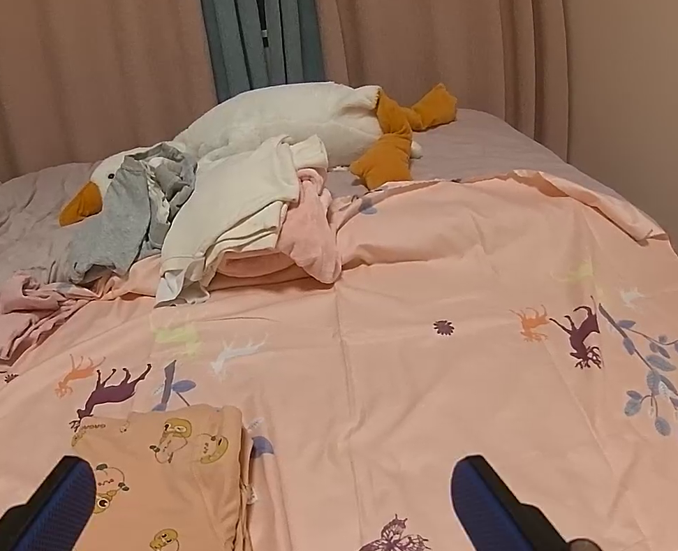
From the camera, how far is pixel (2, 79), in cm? 109.8 centimetres
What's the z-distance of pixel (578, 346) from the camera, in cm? 46.9 centimetres
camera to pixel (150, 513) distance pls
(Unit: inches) 11.1 inches
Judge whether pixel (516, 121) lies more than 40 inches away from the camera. yes
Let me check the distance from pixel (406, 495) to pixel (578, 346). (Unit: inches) 11.7 inches
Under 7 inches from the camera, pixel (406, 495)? no
